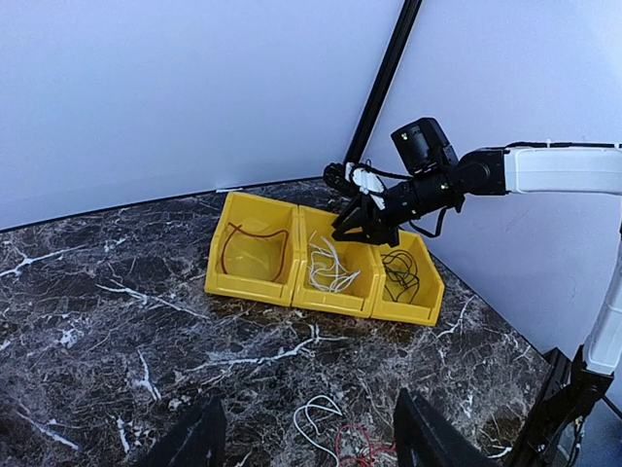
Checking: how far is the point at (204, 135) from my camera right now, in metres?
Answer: It's roughly 0.606 m from the lens.
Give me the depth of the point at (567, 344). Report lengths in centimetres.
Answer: It's about 55.2 cm away.
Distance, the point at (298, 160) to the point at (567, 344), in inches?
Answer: My estimate is 30.8 in.
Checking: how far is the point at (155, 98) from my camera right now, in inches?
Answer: Looks like 19.5 in.
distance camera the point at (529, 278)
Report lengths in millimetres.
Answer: I'd estimate 614 mm.
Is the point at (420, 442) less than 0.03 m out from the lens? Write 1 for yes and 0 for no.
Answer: 0
